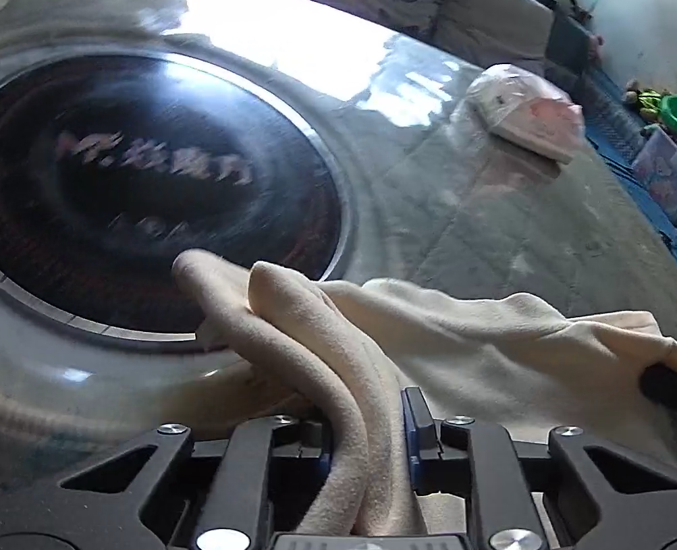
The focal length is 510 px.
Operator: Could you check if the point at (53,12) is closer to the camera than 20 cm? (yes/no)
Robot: no
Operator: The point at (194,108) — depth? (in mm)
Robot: 303 mm
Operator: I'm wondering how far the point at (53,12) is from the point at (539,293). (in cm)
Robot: 42.5 cm
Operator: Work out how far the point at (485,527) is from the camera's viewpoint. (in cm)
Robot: 6.3 cm
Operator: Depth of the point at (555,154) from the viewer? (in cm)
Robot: 50.9 cm
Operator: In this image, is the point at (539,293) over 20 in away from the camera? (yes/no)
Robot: no
